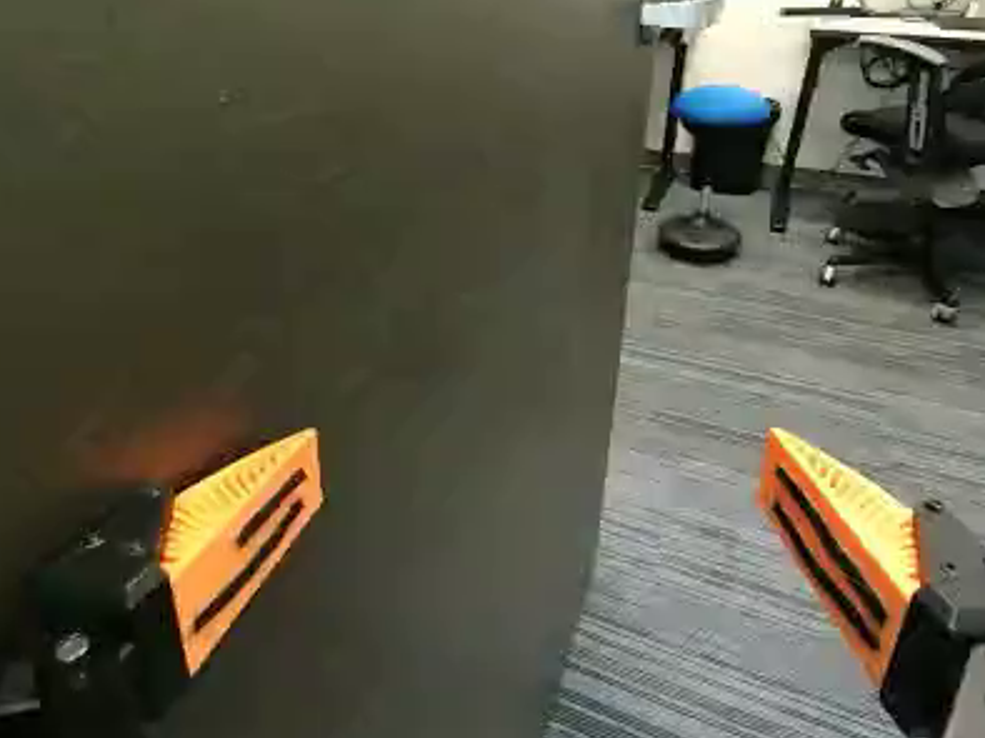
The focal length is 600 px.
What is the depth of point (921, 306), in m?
2.005
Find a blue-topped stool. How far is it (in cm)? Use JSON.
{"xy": [731, 118], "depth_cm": 193.9}
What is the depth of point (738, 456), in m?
1.427
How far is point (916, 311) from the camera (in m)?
1.977
